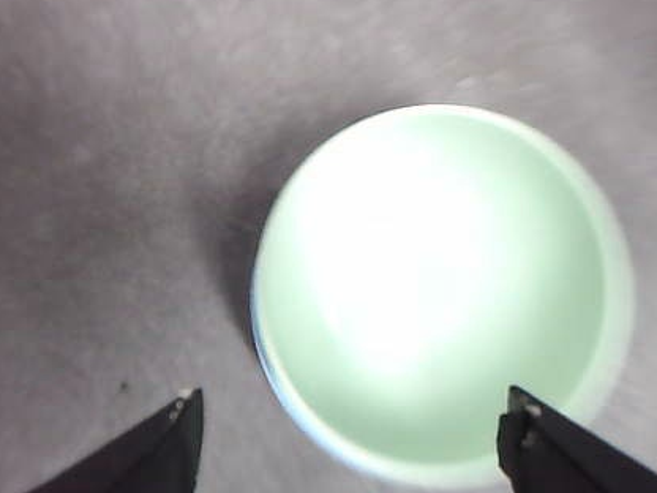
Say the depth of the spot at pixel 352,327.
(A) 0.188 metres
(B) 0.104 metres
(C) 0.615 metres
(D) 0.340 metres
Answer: D
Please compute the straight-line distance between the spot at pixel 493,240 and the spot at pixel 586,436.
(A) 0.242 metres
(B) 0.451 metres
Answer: A
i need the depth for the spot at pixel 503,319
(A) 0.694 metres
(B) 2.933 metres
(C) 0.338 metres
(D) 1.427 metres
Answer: C
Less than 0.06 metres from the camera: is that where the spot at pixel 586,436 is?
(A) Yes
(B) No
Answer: B
